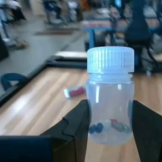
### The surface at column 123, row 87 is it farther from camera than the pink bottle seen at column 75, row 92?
no

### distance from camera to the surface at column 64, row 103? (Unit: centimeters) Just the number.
42.6

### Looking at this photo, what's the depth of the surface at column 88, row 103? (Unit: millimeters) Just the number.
97

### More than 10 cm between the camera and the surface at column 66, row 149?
no

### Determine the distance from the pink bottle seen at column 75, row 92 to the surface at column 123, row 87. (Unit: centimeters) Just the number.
35.9

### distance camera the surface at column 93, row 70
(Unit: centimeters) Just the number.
9.5

